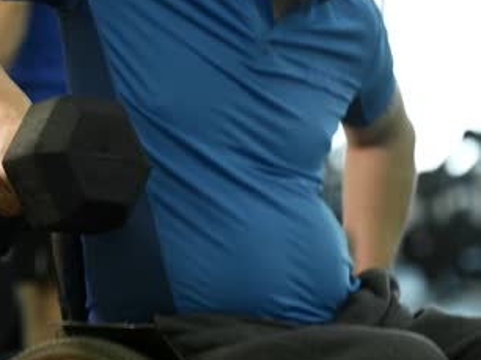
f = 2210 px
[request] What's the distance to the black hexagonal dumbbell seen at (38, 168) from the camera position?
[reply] 2.51 metres
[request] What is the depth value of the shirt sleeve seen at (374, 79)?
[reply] 3.04 metres
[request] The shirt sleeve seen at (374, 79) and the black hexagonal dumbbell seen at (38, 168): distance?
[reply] 0.71 metres
